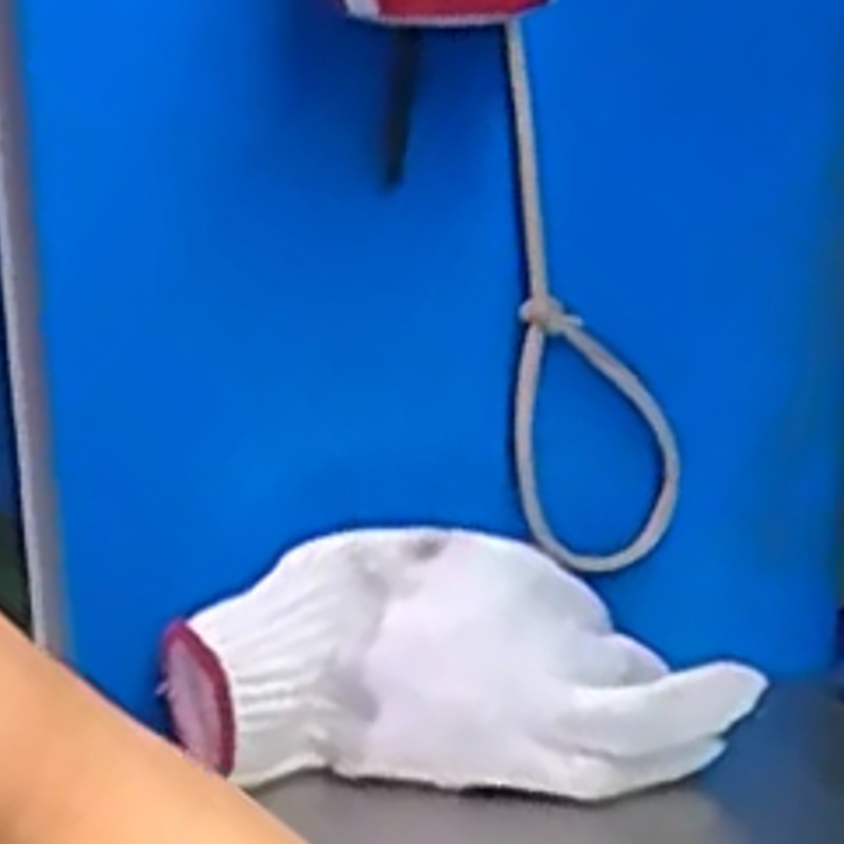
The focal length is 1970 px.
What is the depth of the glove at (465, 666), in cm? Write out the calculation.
Endpoints: (160, 655), (766, 678)
Physical size ≈ 19.9 cm
Size in pixels = √((766 − 160)² + (678 − 655)²) = 606 px
Distance from the camera = focal length × physical size ÷ size in pixels = 1970 × 19.9 ÷ 606 = 64.7 cm
